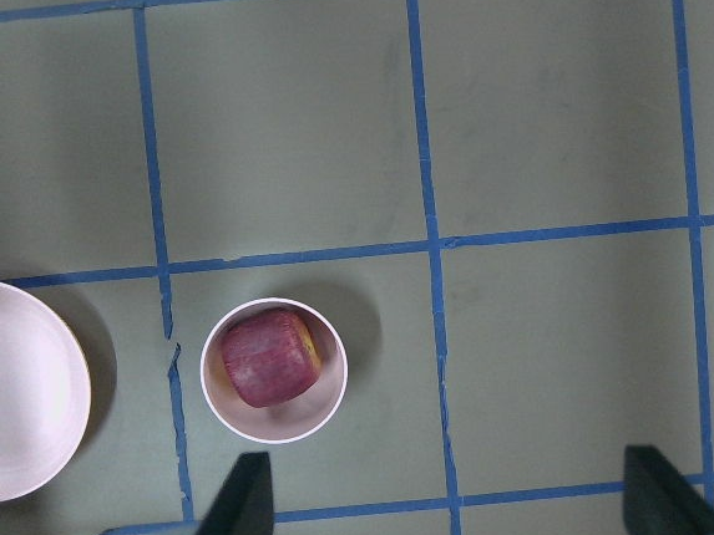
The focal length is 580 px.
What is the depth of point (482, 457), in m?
0.526
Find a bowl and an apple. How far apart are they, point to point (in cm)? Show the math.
Bowl: at (294, 419), depth ≈ 49.6 cm
Apple: at (272, 363), depth ≈ 47.0 cm
Difference in the image plane ≈ 5.5 cm
Depth difference = 49.6 − 47.0 = 2.6 cm
Total distance = √(difference in the image plane² + depth difference²) = √(5.5² + 2.6²) = 6.1 cm
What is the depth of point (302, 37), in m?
0.507
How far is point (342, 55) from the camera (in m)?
0.508
